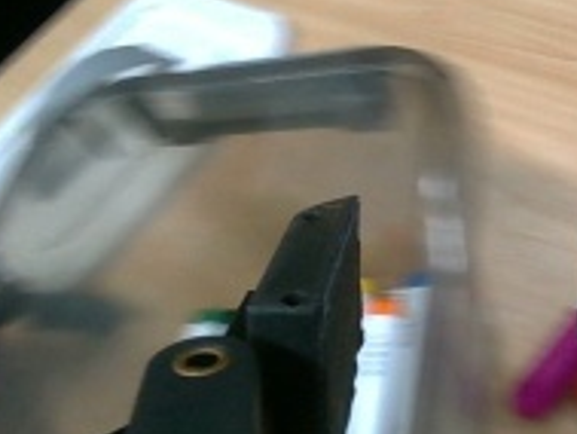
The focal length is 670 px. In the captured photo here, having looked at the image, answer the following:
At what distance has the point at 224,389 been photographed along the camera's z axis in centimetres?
6.7

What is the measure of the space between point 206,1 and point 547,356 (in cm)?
35.9

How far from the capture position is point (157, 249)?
1.264 feet

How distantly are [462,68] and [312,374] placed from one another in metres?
0.314

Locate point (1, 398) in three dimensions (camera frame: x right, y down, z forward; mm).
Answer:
(-135, 88, 348)

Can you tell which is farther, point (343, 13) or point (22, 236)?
point (343, 13)

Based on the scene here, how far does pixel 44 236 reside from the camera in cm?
25.6

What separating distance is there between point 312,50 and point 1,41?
0.369 m

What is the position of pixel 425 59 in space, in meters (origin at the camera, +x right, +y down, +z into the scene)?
(0.041, -0.046, 0.192)

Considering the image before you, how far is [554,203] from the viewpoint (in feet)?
0.946

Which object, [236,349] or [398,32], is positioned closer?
[236,349]

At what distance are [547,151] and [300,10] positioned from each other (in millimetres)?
211

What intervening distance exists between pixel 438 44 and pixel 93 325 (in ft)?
0.801

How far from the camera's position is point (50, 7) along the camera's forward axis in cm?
67.5

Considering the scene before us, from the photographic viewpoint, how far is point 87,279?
1.290 ft

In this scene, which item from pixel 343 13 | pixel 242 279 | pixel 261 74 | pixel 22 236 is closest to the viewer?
pixel 261 74

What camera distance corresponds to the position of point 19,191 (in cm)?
24.7

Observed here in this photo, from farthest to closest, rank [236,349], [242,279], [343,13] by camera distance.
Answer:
[343,13]
[242,279]
[236,349]

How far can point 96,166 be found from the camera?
0.263m

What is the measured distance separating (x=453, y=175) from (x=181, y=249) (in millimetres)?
232

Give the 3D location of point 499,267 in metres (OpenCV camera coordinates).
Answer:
(0.094, 0.022, 0.284)

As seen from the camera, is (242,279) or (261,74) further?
(242,279)

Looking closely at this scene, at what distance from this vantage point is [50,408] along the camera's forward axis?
0.358 metres
